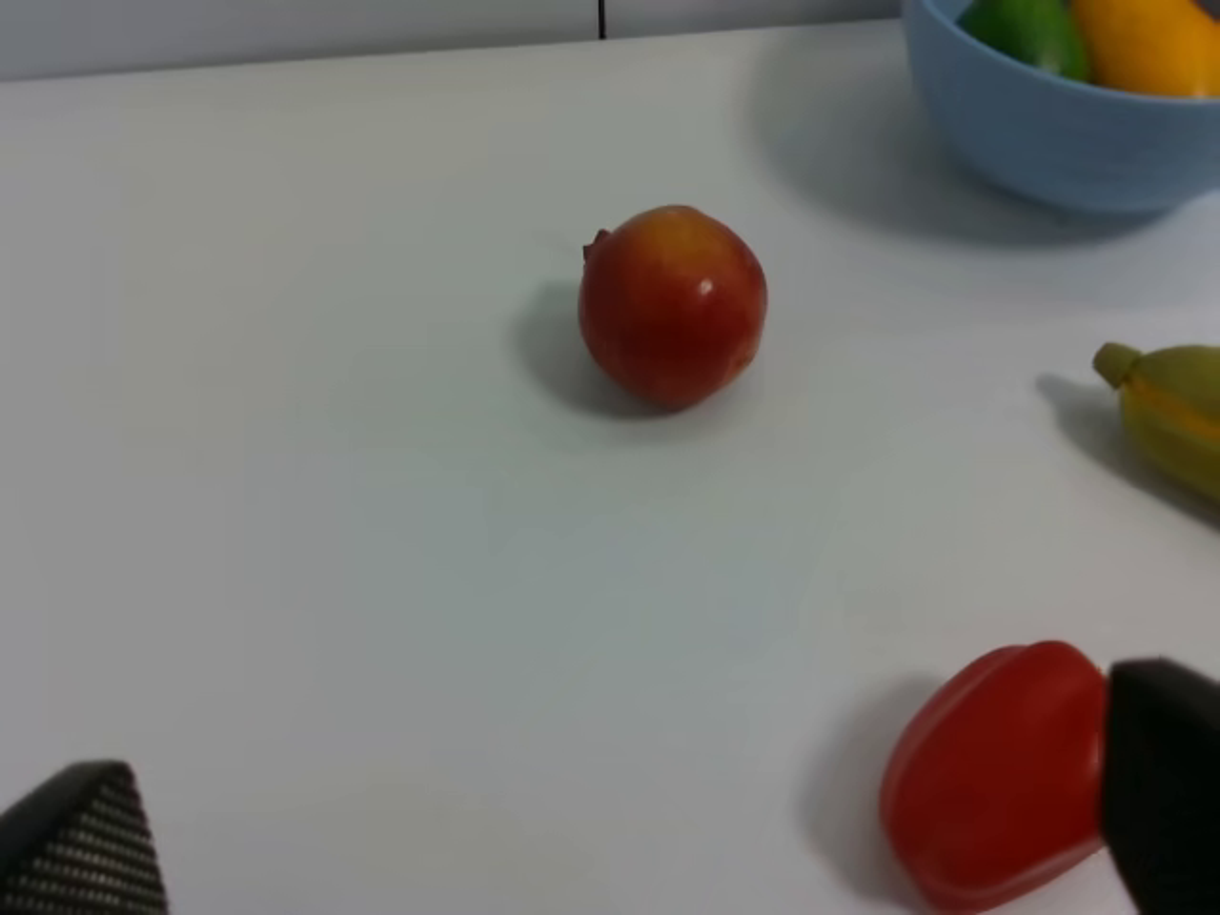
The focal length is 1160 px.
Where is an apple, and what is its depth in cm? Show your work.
Pixel: (673, 307)
Edges: (629, 219), (715, 391)
Size in the image = √((715 − 629)² + (391 − 219)²) = 192 px
Physical size ≈ 7.4 cm
Distance = focal length × physical size ÷ size in the image = 1160 × 7.4 ÷ 192 = 44.7 cm
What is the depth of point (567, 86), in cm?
61.5
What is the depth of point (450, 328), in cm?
49.5
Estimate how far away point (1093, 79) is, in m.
0.52
